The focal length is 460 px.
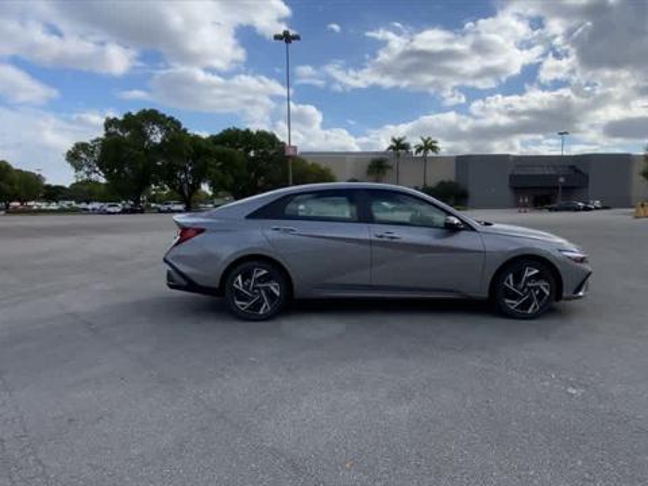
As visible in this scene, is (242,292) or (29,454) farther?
(242,292)

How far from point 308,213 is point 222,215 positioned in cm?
102

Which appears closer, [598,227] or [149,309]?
[149,309]

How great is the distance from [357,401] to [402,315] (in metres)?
2.22

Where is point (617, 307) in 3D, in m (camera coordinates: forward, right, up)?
(5.78, 3.81, -0.83)

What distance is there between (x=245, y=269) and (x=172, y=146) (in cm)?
5457

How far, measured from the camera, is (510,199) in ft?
251

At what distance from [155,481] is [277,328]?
8.52 feet

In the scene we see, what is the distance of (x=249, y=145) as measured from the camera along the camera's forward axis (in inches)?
2471

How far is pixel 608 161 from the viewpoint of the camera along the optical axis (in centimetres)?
7548

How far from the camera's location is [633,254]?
10916 mm

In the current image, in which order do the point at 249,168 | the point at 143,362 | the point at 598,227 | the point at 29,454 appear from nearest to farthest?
the point at 29,454 → the point at 143,362 → the point at 598,227 → the point at 249,168

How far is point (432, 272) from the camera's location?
16.8 ft

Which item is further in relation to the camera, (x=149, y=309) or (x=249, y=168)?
(x=249, y=168)

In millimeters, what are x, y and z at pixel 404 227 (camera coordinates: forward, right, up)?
(5150, 910, 176)

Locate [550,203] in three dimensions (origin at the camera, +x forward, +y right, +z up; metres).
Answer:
(77.84, 39.26, 6.92)

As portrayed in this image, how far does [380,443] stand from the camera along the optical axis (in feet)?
8.90

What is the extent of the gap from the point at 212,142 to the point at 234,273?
196 ft

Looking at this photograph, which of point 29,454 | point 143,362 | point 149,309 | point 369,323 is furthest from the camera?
point 149,309

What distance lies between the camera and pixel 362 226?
5.19 meters

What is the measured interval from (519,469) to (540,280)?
10.3 feet

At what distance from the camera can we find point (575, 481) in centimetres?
230

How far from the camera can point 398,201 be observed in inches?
207
